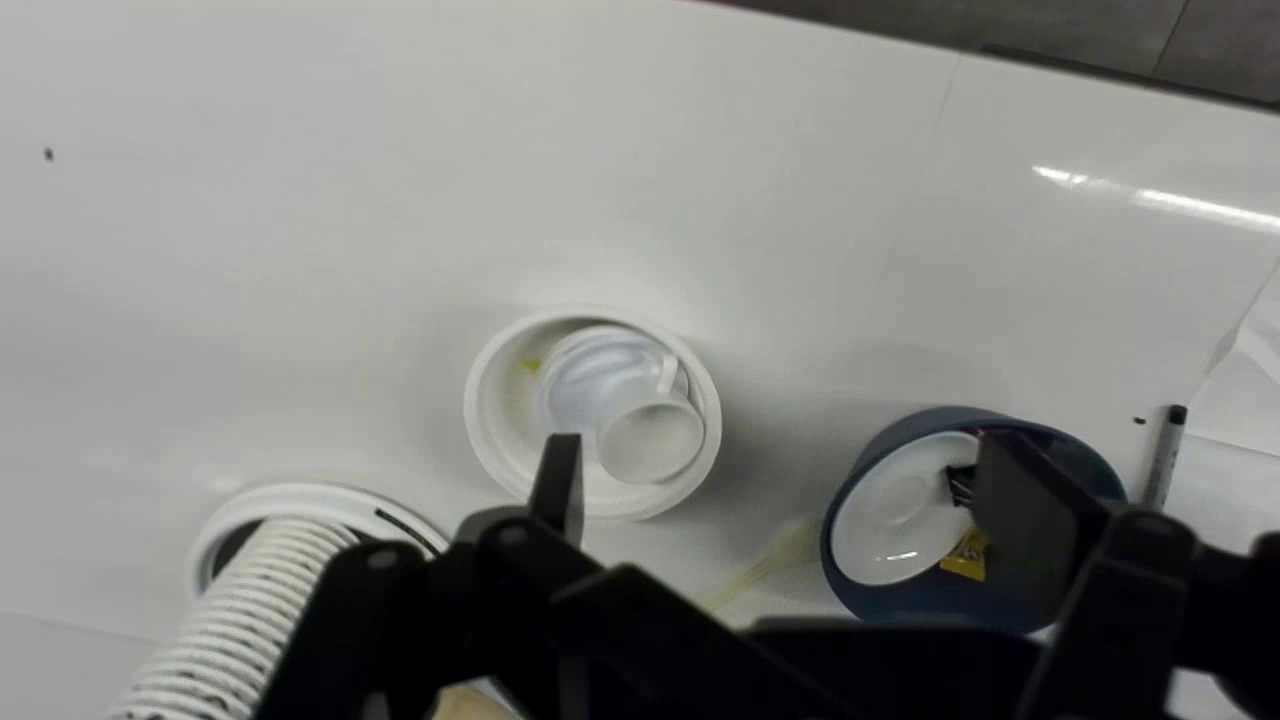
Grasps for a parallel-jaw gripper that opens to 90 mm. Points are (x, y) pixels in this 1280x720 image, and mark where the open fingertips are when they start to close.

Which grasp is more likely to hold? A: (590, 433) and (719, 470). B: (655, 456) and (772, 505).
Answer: A

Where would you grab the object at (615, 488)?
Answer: [[580, 419], [721, 460]]

